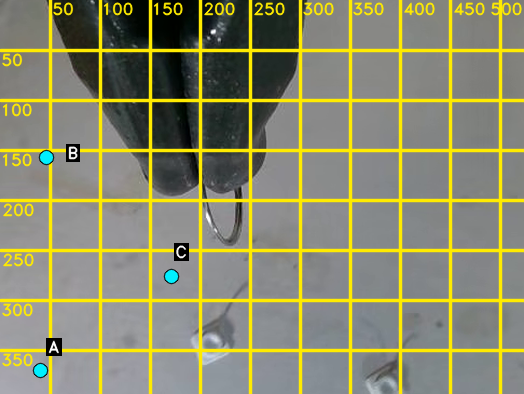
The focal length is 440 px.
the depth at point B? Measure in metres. about 0.617 m
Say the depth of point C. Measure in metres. about 0.598 m
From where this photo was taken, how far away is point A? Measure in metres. about 0.551 m
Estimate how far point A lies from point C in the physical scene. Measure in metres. about 0.204 m
